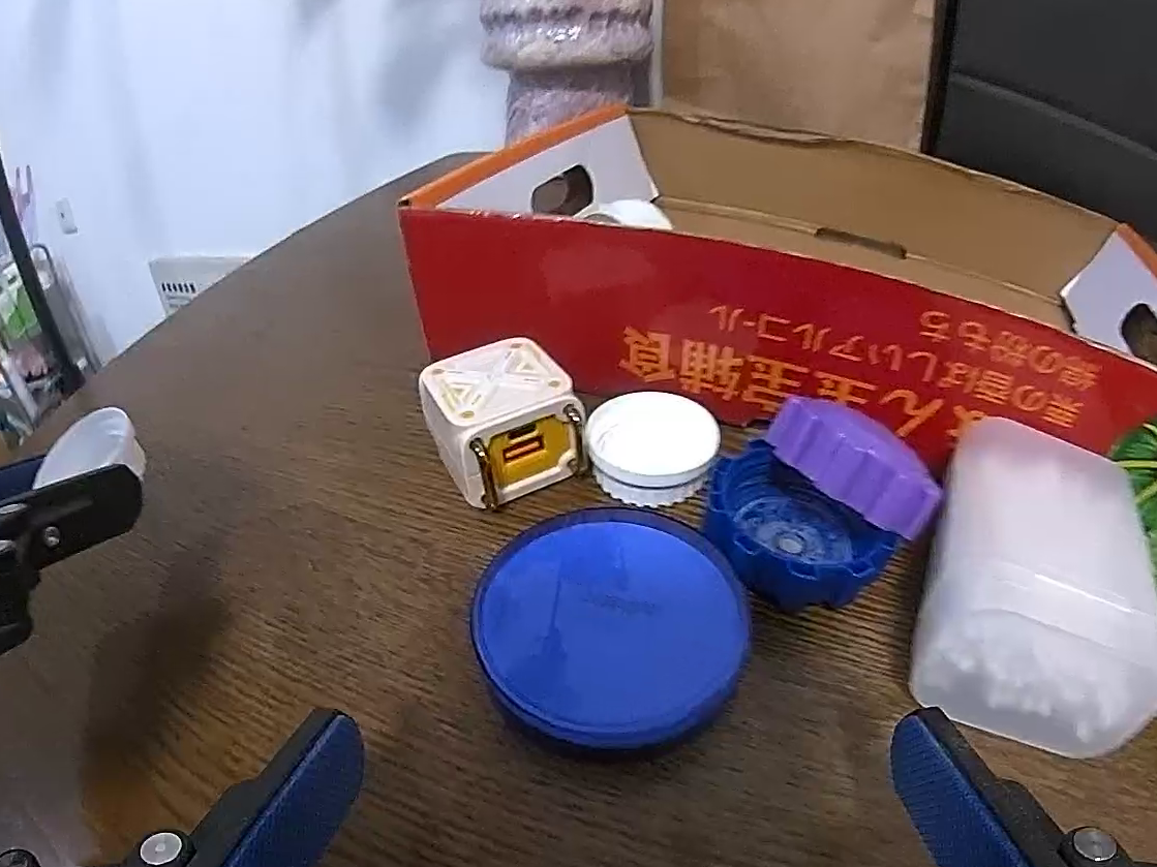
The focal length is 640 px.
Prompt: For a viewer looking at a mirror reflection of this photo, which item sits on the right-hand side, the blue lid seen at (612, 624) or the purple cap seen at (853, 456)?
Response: The blue lid.

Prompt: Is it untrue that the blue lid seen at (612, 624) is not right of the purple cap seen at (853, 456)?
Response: No.

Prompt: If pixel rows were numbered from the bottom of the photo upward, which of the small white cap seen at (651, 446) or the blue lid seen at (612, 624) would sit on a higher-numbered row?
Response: The small white cap.

